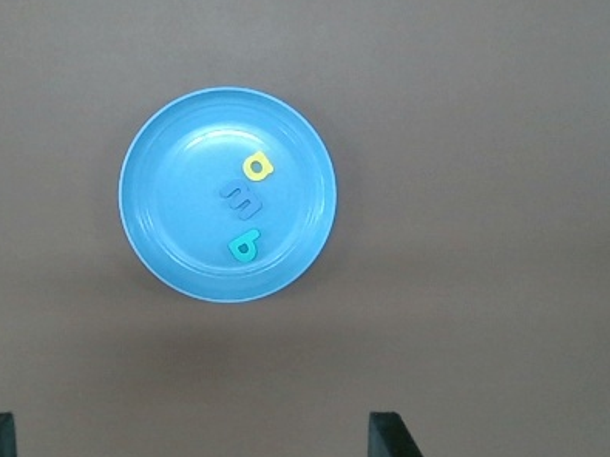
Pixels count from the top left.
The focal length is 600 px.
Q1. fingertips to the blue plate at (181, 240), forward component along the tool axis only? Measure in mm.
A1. Approximately 401mm.

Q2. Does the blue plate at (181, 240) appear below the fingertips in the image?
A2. No.

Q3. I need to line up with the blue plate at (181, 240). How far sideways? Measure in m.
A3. Left by 0.038m.

